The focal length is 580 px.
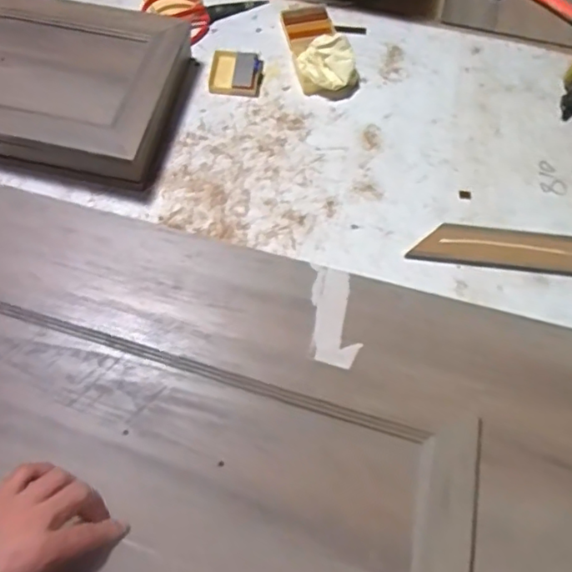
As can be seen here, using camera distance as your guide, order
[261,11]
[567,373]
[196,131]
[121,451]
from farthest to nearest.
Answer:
[261,11] → [196,131] → [567,373] → [121,451]

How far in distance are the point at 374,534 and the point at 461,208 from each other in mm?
367

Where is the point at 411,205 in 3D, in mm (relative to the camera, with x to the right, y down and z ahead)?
(146, -100, 706)

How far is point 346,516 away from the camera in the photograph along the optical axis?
56.5 cm

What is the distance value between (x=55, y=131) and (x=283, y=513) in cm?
46.2

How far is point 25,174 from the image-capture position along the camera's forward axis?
68.4 centimetres

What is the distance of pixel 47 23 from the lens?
2.291ft

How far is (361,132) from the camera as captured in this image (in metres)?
0.750

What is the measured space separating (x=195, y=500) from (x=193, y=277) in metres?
0.222

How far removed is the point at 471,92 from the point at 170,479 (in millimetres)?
606

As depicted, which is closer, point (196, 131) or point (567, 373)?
point (567, 373)

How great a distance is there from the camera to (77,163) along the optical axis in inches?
25.89

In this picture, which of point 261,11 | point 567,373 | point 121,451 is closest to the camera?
point 121,451

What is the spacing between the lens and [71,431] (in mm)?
569

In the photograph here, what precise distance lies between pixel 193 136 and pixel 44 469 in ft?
1.384

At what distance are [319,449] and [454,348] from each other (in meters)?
0.175

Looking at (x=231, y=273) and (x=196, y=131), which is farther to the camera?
(x=196, y=131)

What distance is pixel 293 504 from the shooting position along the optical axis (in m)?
0.567

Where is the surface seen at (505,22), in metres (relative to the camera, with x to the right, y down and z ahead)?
(0.318, -0.386, 0.839)

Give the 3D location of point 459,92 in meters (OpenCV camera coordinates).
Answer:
(0.231, -0.265, 0.784)

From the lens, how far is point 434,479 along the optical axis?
1.903 feet

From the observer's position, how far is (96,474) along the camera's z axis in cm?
55.4
